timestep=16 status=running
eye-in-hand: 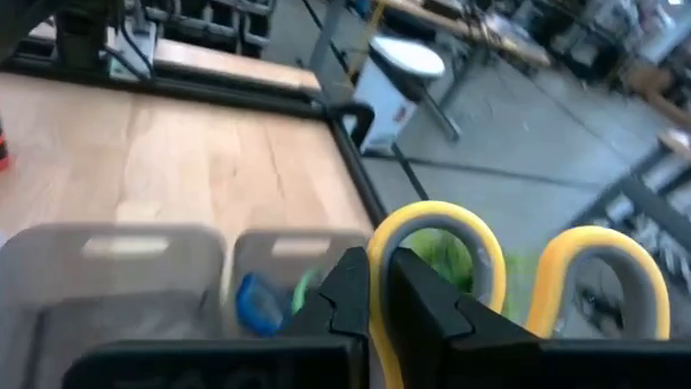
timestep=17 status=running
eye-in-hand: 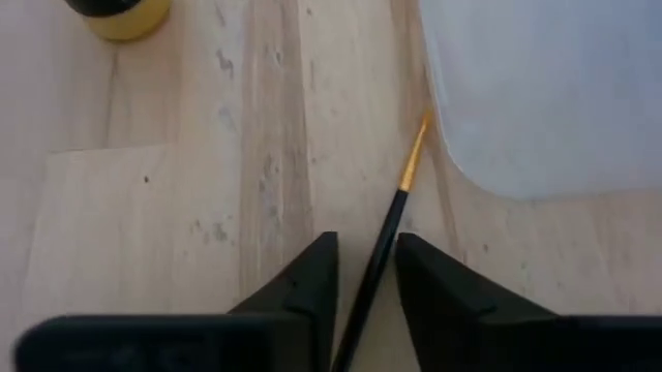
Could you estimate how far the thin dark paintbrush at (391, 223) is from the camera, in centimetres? 9 centimetres.
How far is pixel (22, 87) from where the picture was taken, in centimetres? 9 centimetres.
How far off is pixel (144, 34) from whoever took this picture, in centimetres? 9 centimetres.
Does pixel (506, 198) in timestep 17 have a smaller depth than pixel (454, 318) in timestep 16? No.
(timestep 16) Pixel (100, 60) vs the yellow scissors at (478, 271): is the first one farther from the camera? Yes.
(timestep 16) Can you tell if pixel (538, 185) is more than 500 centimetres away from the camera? No.
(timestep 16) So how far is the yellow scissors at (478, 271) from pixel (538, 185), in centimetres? 288 centimetres.
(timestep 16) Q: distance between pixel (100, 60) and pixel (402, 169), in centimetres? 178 centimetres.
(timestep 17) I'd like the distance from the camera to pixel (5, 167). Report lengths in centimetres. 8 centimetres.
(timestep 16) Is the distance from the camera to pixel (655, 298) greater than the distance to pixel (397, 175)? No.
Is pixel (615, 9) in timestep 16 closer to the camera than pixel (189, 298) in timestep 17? No.
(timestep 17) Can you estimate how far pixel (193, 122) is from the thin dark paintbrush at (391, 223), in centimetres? 6 centimetres.
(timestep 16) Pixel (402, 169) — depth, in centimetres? 217 centimetres.
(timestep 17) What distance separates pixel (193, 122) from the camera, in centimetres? 9 centimetres.
